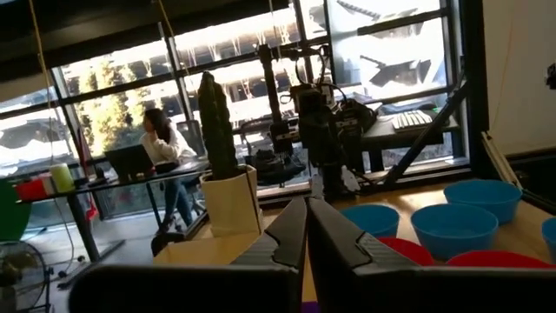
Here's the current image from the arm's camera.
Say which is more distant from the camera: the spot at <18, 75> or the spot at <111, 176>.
Looks like the spot at <18, 75>.
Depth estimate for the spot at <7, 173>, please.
It's roughly 3.43 m from the lens.
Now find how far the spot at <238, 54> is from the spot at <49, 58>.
2.13 m or so.
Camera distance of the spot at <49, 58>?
3.13 m.
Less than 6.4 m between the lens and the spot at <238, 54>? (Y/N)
Y.
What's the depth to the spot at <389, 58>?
I'd say 3.12 m.
